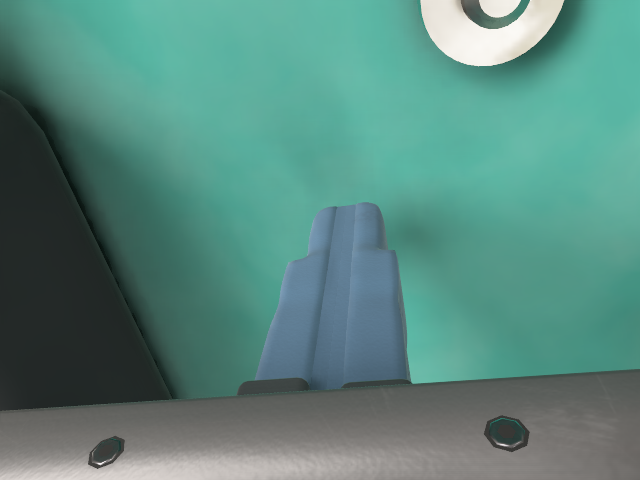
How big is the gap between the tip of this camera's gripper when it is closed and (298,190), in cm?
2.9

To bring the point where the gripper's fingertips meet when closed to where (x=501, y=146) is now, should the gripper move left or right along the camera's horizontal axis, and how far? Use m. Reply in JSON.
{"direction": "right", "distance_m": 0.048}

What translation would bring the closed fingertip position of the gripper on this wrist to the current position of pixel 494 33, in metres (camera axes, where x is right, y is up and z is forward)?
(0.036, 0.052, -0.024)

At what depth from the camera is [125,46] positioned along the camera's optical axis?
0.15 metres

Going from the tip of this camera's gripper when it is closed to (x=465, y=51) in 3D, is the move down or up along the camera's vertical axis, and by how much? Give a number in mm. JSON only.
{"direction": "up", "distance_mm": 49}

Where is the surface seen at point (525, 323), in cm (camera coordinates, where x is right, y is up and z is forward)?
(8.0, -3.2, 19.0)

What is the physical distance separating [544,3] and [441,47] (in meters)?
0.03

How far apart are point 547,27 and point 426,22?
0.03 metres

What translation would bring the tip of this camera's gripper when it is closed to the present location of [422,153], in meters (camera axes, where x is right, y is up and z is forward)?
(0.023, 0.026, 0.007)

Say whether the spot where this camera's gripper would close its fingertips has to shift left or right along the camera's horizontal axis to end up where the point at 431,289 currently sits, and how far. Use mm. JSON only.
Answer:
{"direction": "right", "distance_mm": 32}

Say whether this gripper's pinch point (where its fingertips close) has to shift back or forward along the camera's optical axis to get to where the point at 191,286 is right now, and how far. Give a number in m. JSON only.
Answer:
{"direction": "forward", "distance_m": 0.044}

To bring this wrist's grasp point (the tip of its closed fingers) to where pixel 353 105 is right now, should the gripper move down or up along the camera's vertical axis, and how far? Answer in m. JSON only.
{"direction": "up", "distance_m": 0.040}

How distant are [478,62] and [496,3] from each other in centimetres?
1.8

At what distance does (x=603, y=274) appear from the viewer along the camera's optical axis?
0.576 feet

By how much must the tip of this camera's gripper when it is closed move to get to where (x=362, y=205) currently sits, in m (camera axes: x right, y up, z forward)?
(0.002, 0.008, -0.009)

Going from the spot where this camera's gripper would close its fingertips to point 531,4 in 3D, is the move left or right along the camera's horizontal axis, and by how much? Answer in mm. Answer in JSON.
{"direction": "right", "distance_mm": 44}

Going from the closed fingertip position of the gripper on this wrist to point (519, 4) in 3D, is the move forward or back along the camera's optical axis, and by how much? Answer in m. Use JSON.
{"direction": "back", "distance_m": 0.035}

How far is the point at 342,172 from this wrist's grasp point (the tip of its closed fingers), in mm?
24

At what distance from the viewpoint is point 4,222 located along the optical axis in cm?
13.3

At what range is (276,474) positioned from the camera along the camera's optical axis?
0.186 feet
